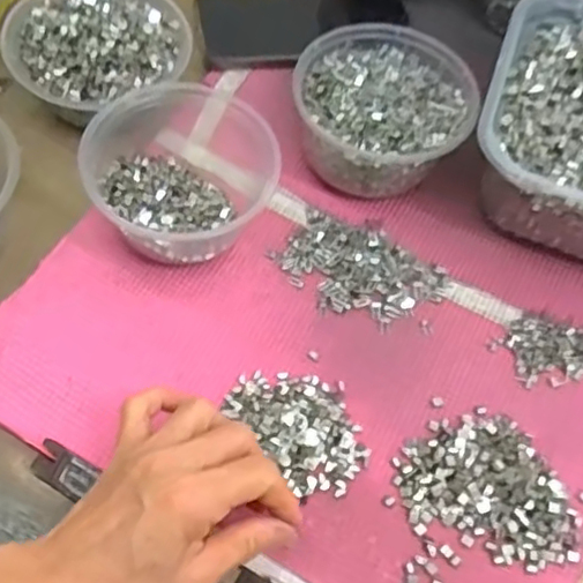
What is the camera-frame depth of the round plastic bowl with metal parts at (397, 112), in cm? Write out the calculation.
Edges: (293, 105), (480, 105)
Physical size parallel to the image plane ≈ 12.5 cm
Size in pixels = 480 - 293 = 187 px
Focal length ≈ 710 px
Distance = focal length × physical size / size in pixels = 710 × 12.5 / 187 = 47.5 cm
